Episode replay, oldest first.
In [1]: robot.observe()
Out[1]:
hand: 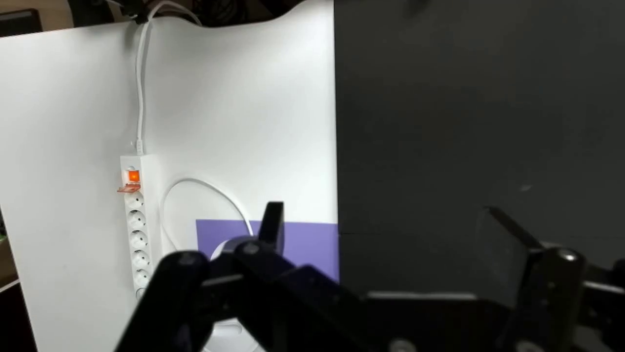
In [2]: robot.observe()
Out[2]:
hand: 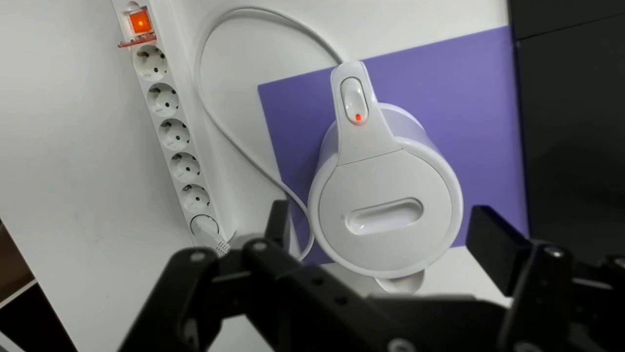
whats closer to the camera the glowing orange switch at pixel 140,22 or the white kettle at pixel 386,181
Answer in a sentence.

Comparing how far the glowing orange switch at pixel 140,22 and the white kettle at pixel 386,181 are from the camera, the nearer is the white kettle.

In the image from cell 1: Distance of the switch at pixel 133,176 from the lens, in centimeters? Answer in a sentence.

The camera sees the switch at pixel 133,176 at a depth of 69.5 cm.

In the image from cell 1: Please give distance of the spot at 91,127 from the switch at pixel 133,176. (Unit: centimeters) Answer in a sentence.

The Euclidean distance from the spot at 91,127 to the switch at pixel 133,176 measures 14.3 cm.

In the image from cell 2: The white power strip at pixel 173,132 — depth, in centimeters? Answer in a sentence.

Looking through the camera, the white power strip at pixel 173,132 is about 45.1 cm away.

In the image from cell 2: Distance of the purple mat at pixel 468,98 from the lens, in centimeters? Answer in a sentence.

Relative to the camera, the purple mat at pixel 468,98 sits at a depth of 41.5 cm.

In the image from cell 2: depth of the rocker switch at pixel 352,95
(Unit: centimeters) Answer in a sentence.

Measured from the camera, the rocker switch at pixel 352,95 is 26.3 cm away.

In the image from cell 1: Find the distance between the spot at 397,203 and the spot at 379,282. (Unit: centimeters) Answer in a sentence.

Going straight from the spot at 397,203 to the spot at 379,282 covers 16.4 cm.

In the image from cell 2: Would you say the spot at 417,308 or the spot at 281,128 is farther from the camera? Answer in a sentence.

Between the spot at 417,308 and the spot at 281,128, the more distant from the lens is the spot at 281,128.

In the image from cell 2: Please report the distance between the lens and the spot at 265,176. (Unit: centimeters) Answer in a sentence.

Along the camera's viewing axis, the spot at 265,176 is 47.7 cm out.

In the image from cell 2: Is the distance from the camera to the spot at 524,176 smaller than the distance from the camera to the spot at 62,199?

Yes.

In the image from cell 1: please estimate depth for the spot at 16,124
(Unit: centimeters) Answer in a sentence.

In camera coordinates, the spot at 16,124 has a depth of 74.5 cm.

